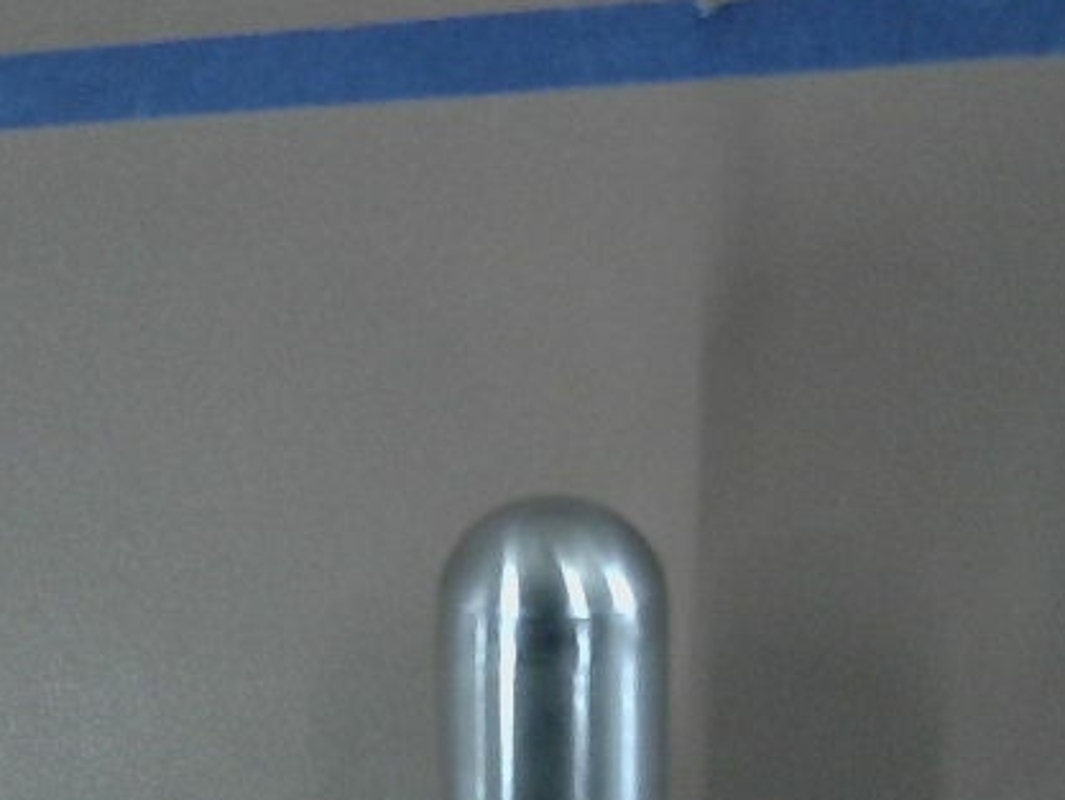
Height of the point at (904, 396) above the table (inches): 0
